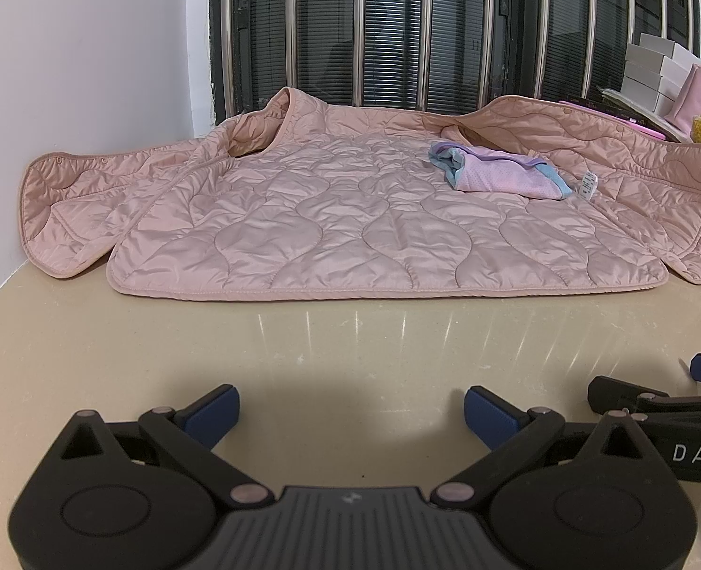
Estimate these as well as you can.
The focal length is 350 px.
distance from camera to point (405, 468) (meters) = 0.13
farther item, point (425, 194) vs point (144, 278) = point (425, 194)
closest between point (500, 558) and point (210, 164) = point (500, 558)
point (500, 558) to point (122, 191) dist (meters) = 0.53
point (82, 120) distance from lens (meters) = 0.37
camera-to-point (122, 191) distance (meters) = 0.40
